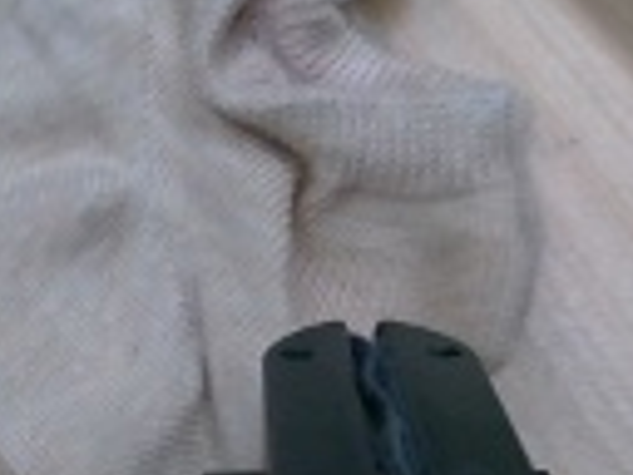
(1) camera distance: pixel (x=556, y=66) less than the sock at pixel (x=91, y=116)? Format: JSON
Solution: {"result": false}
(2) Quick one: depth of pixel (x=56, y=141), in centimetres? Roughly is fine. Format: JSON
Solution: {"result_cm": 14}
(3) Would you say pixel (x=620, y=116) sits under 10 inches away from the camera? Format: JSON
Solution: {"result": true}
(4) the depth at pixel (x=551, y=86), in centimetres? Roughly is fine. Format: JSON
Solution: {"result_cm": 16}
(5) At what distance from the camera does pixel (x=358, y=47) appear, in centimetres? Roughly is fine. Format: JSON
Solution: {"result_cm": 14}
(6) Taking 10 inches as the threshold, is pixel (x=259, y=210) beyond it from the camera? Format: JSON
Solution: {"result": false}
